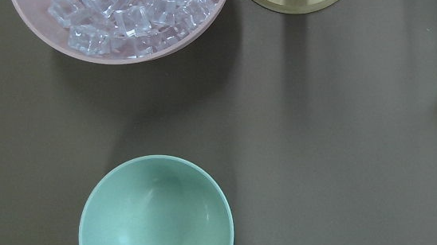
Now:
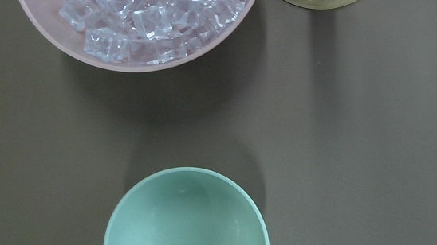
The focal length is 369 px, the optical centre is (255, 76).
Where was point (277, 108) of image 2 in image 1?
[250, 105]
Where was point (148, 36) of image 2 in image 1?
[128, 33]
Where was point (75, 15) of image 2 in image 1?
[62, 13]
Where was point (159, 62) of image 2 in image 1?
[136, 57]
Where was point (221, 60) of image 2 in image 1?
[199, 58]
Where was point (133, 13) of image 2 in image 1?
[115, 12]
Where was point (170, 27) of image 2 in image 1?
[149, 26]
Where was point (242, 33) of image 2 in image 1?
[219, 34]
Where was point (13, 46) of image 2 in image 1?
[7, 42]
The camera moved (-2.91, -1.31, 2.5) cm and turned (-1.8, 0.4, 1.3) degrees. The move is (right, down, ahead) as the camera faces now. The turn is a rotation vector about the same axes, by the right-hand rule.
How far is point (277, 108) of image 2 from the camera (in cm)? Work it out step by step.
Same point in image 1: (250, 105)
Lens distortion: small
With the camera's turn undone = (250, 105) rotated by (1.8, -0.4, -1.3) degrees = (248, 93)
Disparity in x = 248 − 277 = -29 px
Pixels from centre = 248 − 255 = -7 px
Depth = (focal length × move right − pixels from centre × move ahead) ÷ disparity = (369 × (-2.91) − (-7) × 2.5) ÷ (-29) = (-1073.79 − (-17.5)) ÷ (-29) = -1056.29 ÷ (-29) = 36.4 cm
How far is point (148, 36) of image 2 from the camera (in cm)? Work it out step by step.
Same point in image 1: (128, 33)
Lens distortion: small
With the camera's turn undone = (128, 33) rotated by (1.8, -0.4, -1.3) degrees = (124, 24)
Disparity in x = 124 − 148 = -24 px
Pixels from centre = 124 − 255 = -131 px
Depth = (focal length × move right − pixels from centre × move ahead) ÷ disparity = (369 × (-2.91) − (-131) × 2.5) ÷ (-24) = (-1073.79 − (-327.5)) ÷ (-24) = -746.29 ÷ (-24) = 31.1 cm
